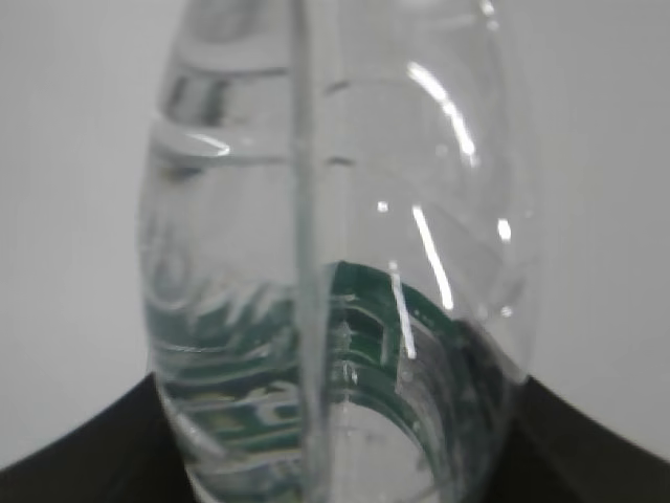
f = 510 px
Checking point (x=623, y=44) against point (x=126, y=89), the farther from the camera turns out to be point (x=126, y=89).
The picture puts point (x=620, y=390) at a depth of 30 centimetres.
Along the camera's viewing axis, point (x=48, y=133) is 33 centimetres out.
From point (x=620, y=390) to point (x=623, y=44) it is 20 centimetres.
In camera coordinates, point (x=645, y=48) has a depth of 31 centimetres.
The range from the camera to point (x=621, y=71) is 31 centimetres.
